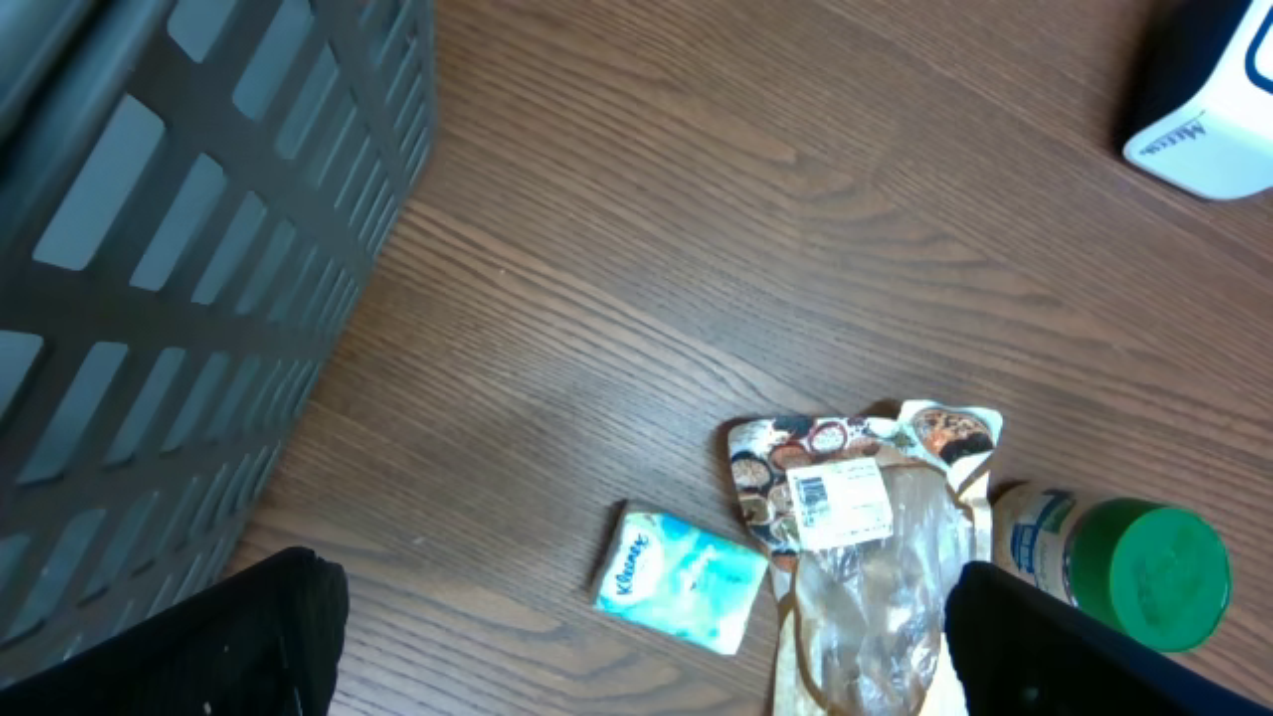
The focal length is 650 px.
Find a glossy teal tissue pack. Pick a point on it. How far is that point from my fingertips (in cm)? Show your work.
Where the fingertips would meet: pixel (632, 588), depth ≈ 9.5 cm
Glossy teal tissue pack: pixel (679, 577), depth ≈ 30.9 cm
Forward = object depth − fingertip depth = 30.9 − 9.5 = 21.4 cm
Right of the fingertips ≈ 2.0 cm
Down from the fingertips ≈ 7.1 cm
Total distance = √(forward² + right² + down²) = √(21.4² + 2.0² + 7.1²) = 22.6 cm
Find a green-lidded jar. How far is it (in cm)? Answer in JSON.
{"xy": [1124, 555], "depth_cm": 28.8}
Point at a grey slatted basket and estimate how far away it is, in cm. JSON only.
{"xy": [219, 138], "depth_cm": 12.8}
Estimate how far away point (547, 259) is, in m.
0.34
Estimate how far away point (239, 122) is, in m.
0.13
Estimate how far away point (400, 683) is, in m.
0.31
